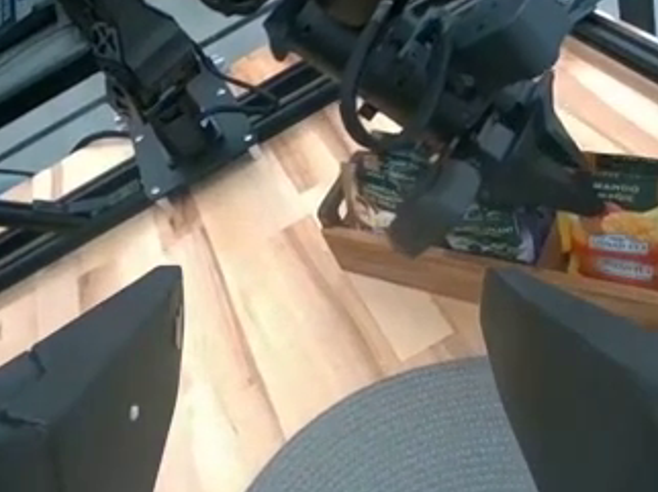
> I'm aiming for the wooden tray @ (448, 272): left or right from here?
right
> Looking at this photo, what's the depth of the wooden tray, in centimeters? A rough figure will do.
45 cm
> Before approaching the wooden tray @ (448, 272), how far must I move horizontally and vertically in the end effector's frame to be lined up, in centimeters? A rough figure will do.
right by 10 cm, then down by 16 cm
